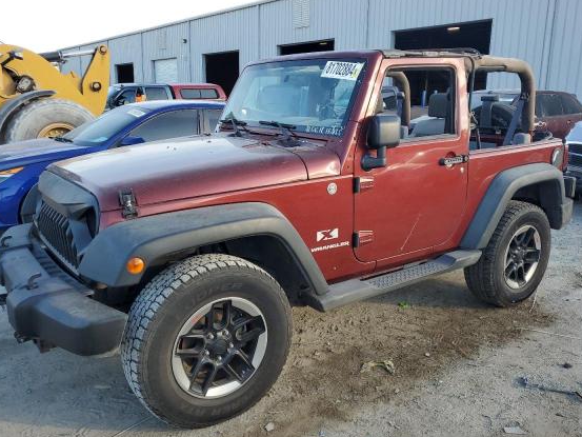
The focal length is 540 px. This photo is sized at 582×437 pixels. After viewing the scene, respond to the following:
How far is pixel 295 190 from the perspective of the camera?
3.08 metres

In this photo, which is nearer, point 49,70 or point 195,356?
point 195,356

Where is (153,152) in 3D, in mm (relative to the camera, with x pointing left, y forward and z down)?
(879, 3462, -423)

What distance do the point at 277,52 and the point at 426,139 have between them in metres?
20.3

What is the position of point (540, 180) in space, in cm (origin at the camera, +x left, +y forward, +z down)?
(-202, 428, -31)

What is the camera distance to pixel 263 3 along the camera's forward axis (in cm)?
2279

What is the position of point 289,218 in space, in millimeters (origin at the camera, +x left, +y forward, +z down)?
(5, 3089, 0)

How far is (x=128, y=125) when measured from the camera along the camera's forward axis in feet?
20.3

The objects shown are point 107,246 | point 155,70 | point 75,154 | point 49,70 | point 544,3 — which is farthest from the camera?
point 155,70

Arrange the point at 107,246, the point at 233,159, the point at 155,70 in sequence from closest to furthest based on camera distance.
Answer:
the point at 107,246 < the point at 233,159 < the point at 155,70

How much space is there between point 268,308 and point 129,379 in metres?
0.79

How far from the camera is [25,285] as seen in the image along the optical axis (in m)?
2.80

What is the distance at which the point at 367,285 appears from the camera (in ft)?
11.1

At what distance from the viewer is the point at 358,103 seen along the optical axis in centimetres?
332

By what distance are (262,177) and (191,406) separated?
1.28 metres

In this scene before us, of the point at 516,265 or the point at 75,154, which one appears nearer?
the point at 516,265

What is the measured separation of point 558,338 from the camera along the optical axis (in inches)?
154

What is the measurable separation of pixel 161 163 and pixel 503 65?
2848 mm

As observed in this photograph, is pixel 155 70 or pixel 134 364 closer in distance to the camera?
pixel 134 364

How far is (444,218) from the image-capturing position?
3.86 metres

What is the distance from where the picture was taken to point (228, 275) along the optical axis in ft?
9.01

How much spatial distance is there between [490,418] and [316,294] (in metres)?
1.21

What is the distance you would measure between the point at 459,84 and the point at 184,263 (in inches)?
93.9
